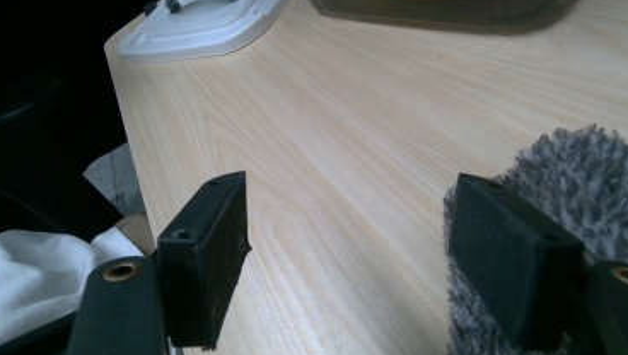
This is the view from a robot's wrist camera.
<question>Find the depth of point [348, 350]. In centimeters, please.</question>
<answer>Depth: 14.5 centimeters.</answer>
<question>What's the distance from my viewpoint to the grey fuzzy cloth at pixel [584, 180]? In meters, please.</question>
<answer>Close to 0.104 meters.</answer>
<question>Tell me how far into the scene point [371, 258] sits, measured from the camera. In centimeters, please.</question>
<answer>Its depth is about 16.4 centimeters.</answer>
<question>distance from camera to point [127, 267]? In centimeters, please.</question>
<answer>Somewhere near 6.8 centimeters.</answer>
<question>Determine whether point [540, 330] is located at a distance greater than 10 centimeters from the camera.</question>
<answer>no</answer>
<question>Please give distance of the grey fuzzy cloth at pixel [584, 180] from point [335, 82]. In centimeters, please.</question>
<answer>Straight line: 16.9 centimeters.</answer>
